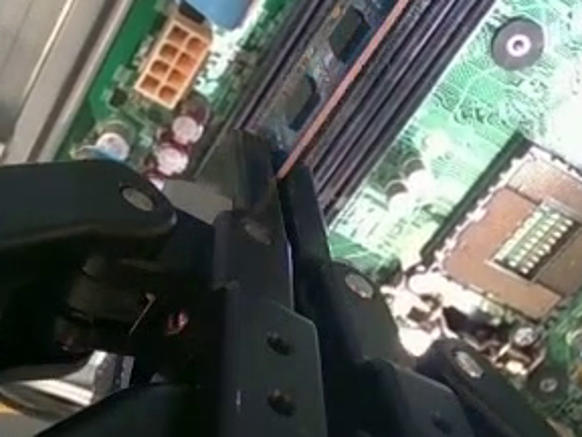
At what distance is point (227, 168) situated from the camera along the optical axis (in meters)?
0.15

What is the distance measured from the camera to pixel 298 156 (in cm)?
15.9

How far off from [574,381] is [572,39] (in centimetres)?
10.4

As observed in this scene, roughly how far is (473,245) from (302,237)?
0.297ft

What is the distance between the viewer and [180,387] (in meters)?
0.09

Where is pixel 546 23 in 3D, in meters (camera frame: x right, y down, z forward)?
(0.057, -0.044, 0.184)

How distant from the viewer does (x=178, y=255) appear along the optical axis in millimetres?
111

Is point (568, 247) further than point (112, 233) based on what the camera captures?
Yes

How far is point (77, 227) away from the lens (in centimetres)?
9.7

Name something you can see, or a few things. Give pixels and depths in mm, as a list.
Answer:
- ram (384, 27): 174 mm

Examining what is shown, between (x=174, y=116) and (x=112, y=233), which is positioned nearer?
(x=112, y=233)

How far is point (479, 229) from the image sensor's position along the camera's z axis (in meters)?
0.21

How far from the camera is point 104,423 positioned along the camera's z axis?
0.258 feet

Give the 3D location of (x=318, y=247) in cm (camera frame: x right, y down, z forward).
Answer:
(0.4, 0.5, 13.4)

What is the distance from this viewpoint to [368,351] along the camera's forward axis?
0.11 m

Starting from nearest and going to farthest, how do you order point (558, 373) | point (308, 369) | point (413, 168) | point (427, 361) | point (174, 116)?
point (308, 369) → point (427, 361) → point (174, 116) → point (413, 168) → point (558, 373)

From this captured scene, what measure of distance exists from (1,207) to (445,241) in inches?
5.51

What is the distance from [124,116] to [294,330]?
0.337 ft
